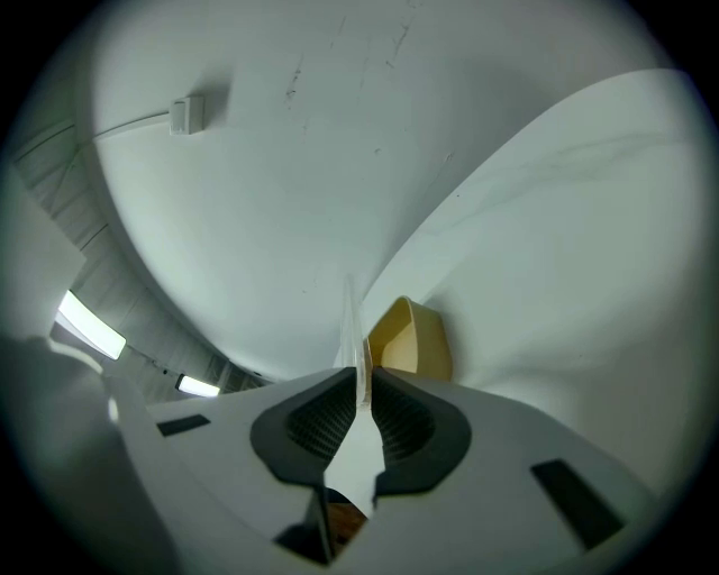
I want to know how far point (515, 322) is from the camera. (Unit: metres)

0.102 m.

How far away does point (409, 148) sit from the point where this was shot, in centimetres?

24.7 cm.

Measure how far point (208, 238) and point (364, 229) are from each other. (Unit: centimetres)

54.5 cm.

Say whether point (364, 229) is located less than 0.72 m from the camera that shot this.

Yes.

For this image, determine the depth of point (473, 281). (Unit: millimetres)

156 mm.

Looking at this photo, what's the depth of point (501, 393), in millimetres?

92 mm.

